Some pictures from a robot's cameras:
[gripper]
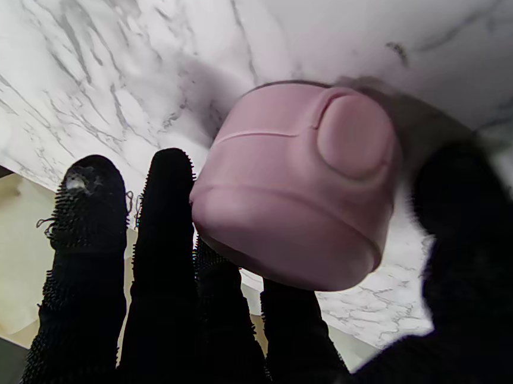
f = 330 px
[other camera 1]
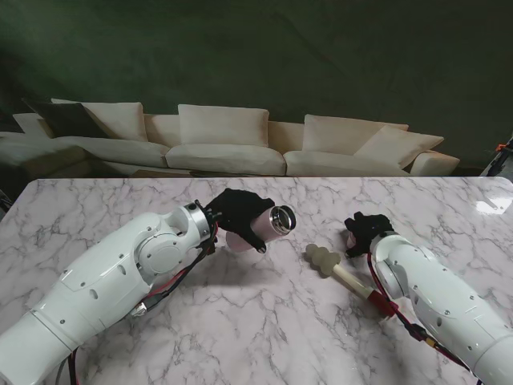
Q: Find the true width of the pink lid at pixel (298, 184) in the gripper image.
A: 0.049 m
